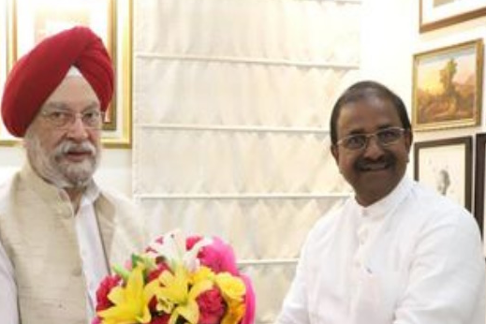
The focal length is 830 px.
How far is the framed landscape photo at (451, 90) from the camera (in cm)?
350.2
